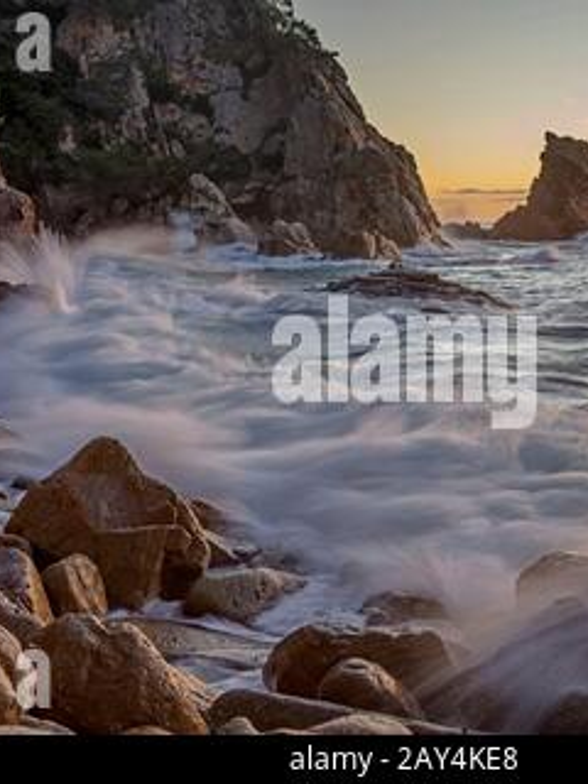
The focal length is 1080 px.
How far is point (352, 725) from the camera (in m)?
2.893
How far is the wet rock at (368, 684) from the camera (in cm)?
383.6
